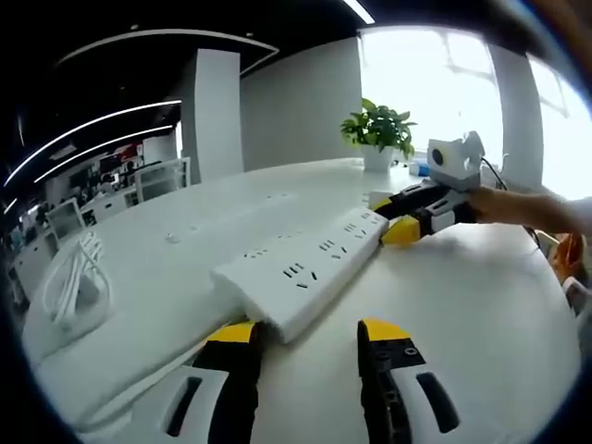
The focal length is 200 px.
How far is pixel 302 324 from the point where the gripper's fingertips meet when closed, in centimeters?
1.1

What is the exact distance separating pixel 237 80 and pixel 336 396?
3.40 m

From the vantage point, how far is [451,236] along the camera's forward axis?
23.6 cm

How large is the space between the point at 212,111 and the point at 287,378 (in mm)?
3035

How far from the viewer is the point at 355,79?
1.76 m

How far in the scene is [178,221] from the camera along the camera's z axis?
12.82 inches

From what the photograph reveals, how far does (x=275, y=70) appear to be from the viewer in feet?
7.15

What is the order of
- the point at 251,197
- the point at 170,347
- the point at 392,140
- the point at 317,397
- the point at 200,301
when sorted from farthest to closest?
the point at 392,140 → the point at 251,197 → the point at 200,301 → the point at 170,347 → the point at 317,397

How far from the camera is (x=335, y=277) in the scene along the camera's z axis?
0.15 meters

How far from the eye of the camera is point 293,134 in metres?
2.50

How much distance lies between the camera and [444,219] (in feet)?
0.60

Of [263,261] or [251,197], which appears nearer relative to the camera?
[263,261]

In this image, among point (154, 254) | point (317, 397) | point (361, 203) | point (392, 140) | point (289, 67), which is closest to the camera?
point (317, 397)

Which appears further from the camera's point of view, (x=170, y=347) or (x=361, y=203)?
(x=361, y=203)

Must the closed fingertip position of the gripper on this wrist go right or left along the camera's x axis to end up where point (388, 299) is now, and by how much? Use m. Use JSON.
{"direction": "right", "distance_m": 0.072}

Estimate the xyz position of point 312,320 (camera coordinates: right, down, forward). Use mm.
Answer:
(5, 62, 130)

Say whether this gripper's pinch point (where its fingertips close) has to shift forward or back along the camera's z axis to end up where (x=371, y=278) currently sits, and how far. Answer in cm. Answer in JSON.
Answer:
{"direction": "forward", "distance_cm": 4.7}

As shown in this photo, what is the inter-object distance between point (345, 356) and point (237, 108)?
3232 millimetres

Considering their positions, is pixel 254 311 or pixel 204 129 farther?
pixel 204 129

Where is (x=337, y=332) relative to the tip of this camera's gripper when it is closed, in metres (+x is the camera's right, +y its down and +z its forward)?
(0.025, 0.018, -0.003)

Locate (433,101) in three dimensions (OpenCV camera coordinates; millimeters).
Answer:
(1393, -1435, 1412)

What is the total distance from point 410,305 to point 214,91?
10.247 feet

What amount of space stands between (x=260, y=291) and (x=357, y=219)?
0.14 m

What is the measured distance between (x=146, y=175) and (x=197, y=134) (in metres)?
1.53

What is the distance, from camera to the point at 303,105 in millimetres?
2241

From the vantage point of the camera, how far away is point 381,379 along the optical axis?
55 millimetres

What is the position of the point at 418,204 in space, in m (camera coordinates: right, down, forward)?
(0.165, -0.041, 0.249)
